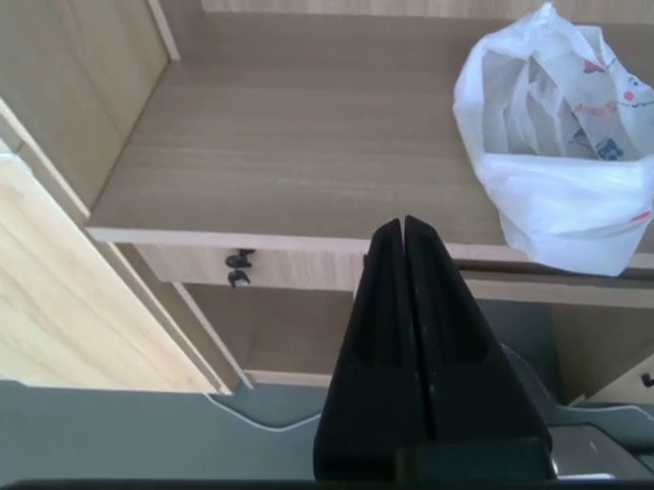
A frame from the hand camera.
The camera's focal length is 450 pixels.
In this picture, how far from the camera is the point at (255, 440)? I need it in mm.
The depth is 906 millimeters.
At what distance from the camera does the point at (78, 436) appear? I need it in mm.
It's about 937 millimeters away.
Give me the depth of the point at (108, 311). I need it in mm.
Close to 611 millimeters.
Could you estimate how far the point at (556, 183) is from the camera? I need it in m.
Close to 0.360 meters.
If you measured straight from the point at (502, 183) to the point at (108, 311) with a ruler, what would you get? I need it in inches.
Straight line: 20.3 inches.
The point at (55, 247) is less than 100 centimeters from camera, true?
yes
